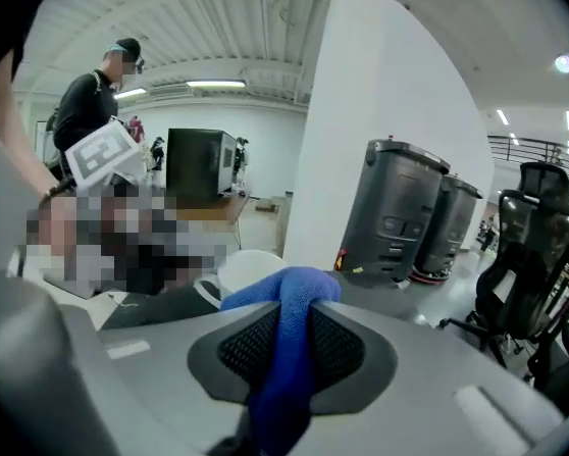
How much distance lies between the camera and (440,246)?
3.244 ft

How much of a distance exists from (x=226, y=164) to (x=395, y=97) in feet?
5.52

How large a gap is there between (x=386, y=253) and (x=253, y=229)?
2.10 metres

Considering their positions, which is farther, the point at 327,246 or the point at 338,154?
the point at 327,246

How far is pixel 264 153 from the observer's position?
12.371ft

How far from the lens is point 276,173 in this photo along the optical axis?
4.00m

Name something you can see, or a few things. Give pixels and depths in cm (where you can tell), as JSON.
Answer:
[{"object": "cloth", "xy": [285, 324]}, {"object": "mug", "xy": [242, 272], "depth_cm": 16.6}]

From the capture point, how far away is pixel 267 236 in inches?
95.22

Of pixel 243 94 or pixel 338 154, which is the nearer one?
pixel 338 154

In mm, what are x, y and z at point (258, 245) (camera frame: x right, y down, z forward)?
(-362, 241, 2125)

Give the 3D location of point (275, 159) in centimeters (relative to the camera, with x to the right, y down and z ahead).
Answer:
(-24.5, -179.5, 384.9)

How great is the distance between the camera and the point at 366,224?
0.87 m

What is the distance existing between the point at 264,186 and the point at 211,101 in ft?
8.70

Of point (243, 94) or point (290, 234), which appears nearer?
point (290, 234)

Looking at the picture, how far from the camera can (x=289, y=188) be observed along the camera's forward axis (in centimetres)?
416.6

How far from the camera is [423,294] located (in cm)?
102.9

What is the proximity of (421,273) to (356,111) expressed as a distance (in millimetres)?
1485

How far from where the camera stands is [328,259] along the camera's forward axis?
72.7 centimetres
